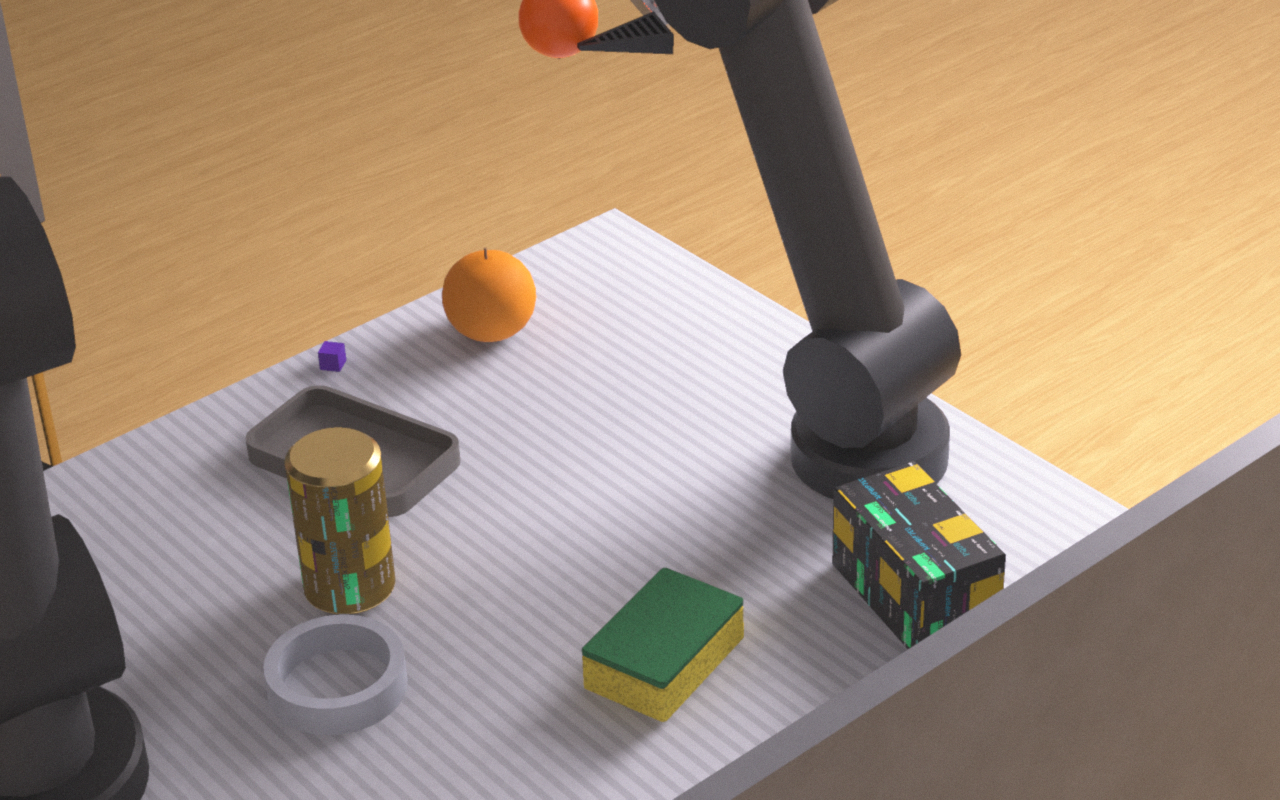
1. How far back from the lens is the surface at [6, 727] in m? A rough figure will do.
1.5 m
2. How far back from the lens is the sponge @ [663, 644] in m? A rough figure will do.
1.6 m
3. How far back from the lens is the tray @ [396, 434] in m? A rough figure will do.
1.9 m
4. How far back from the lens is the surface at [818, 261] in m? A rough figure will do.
1.7 m
